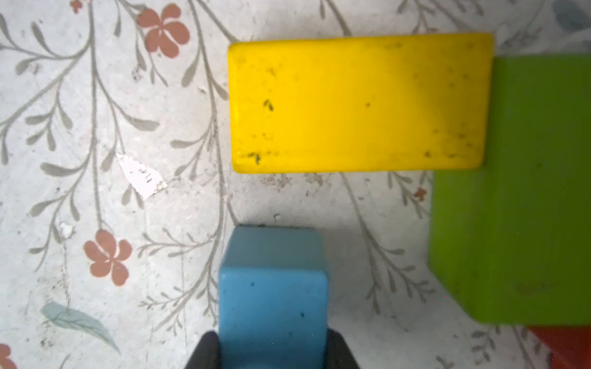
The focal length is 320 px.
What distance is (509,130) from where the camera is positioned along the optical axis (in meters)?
0.074

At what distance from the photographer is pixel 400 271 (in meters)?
0.114

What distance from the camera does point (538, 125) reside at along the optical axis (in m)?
0.074

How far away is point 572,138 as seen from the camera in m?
0.075

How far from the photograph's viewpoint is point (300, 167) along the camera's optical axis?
76 mm

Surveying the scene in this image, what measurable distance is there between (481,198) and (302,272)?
0.150ft

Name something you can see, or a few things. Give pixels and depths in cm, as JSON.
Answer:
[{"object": "blue block", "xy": [271, 280], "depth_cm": 8.2}, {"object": "green block", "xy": [527, 194], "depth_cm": 7.8}, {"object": "yellow block", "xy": [356, 102], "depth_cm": 7.3}]

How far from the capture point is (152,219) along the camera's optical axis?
10.7 cm

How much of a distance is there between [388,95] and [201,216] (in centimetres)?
6.9

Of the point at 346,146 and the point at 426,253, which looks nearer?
the point at 346,146

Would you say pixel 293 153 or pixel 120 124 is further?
pixel 120 124

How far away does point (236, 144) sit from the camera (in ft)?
0.244

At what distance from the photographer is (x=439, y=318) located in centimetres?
11.8

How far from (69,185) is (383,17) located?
0.367ft

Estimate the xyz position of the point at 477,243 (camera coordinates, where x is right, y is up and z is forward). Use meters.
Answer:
(0.044, -0.013, 0.082)

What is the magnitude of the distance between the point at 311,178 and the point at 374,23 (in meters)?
0.047

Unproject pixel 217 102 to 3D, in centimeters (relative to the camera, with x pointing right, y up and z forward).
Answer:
(-2.5, 2.4, 9.9)

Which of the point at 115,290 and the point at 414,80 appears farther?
the point at 115,290
